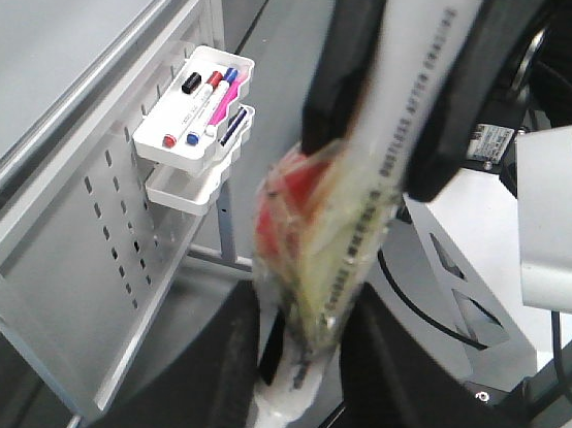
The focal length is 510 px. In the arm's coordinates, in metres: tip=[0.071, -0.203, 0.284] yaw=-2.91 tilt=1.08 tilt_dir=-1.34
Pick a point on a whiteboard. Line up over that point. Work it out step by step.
Whiteboard: pixel (51, 4)
Going straight down, the gripper lands at: (301, 316)
Error right in the image ≈ -0.191 m
Error up in the image ≈ 0.305 m
Image right, in the arm's axes = (cos(yaw), sin(yaw)) = (cos(-2.91), sin(-2.91)) = (-0.973, -0.230)
Image up, in the arm's axes = (-sin(yaw), cos(yaw)) = (0.230, -0.973)
Move = error right × image right + error up × image up = -0.191 × (-0.973, -0.230) + 0.305 × (0.230, -0.973) = (0.256, -0.253) m
Goal = tip + move = (0.071, -0.203) + (0.256, -0.253) = (0.327, -0.456) m
Length of the move = √(0.256² + (-0.253)²) = 0.360 m
Already lined up (within 0.02 m)? 0.360 ≥ 0.02, so no
